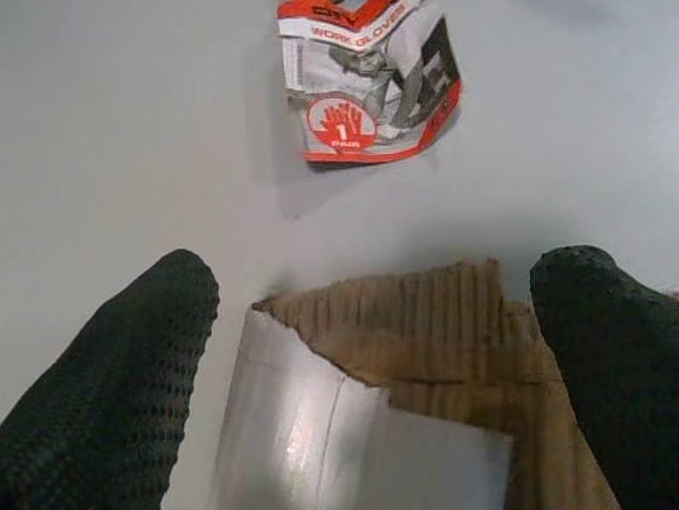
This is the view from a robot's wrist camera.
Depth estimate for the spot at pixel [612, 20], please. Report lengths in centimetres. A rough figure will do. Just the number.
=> 16
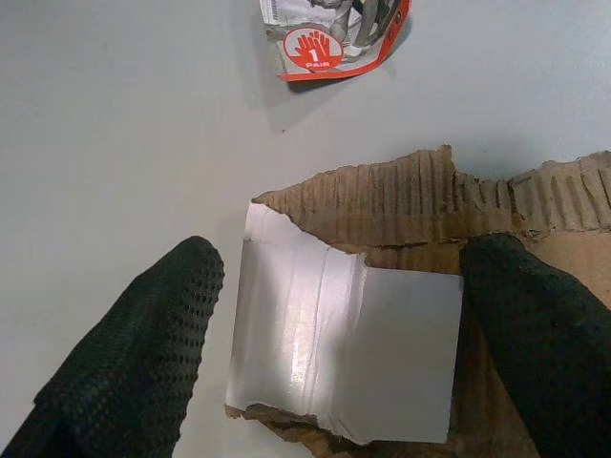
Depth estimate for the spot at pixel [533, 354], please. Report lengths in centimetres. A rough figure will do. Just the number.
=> 7
